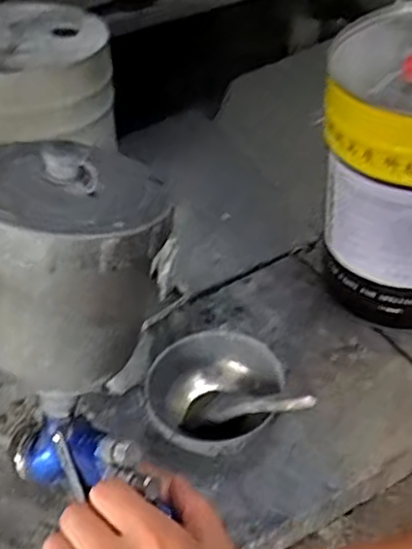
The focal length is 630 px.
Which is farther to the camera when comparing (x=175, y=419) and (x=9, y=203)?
(x=175, y=419)

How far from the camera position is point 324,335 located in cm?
93.4

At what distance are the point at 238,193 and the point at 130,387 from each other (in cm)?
43.2

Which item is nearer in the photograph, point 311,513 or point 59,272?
point 59,272

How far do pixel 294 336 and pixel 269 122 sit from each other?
48.3cm

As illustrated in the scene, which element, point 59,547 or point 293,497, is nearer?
point 59,547

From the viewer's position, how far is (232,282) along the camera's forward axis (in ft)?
3.325

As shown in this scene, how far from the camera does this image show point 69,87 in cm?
88.9

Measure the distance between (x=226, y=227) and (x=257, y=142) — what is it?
225mm

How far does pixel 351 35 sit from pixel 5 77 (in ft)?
1.502

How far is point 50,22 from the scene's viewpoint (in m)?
0.984

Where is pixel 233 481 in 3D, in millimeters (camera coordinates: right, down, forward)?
(34, 253, 737)

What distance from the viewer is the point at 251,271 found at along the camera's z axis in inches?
40.87

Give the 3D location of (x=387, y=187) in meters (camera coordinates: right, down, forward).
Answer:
(0.211, -0.098, 0.761)

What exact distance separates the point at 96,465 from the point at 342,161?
55.6 centimetres

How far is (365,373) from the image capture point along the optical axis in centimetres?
86.2

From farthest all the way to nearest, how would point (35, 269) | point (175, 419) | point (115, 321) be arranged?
point (175, 419) > point (115, 321) > point (35, 269)

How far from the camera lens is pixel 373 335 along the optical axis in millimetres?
902

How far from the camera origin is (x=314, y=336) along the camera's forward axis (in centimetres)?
93.6

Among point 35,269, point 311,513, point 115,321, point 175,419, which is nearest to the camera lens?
point 35,269

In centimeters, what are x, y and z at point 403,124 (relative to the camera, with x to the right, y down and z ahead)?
(21.1, -15.5, 70.7)

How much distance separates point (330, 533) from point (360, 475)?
3.47 inches

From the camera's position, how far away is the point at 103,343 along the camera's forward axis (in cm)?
31.5
